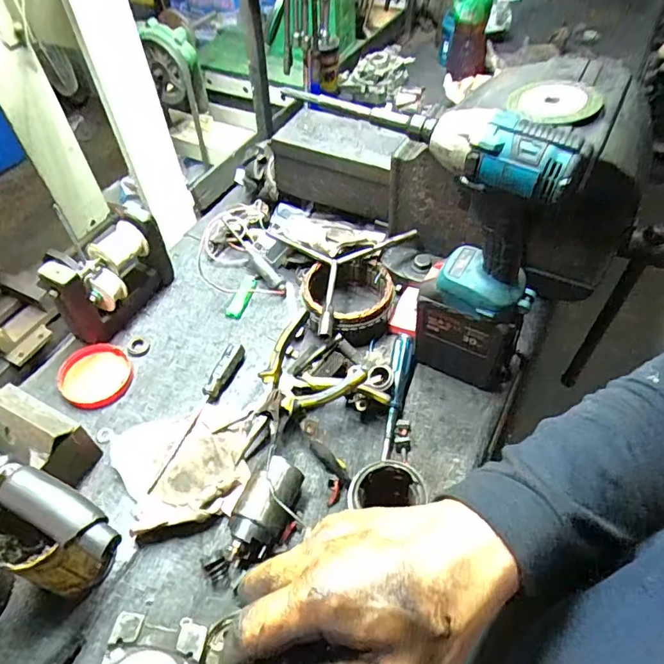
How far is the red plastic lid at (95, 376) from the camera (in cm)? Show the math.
Endpoints: (57, 376), (133, 376)
True size ≈ 9.9 cm
Apparent size = 133 − 57 = 76 px
Focal length ≈ 500 px
Distance from the camera = focal length × true size ÷ apparent size = 500 × 9.9 ÷ 76 = 65.1 cm
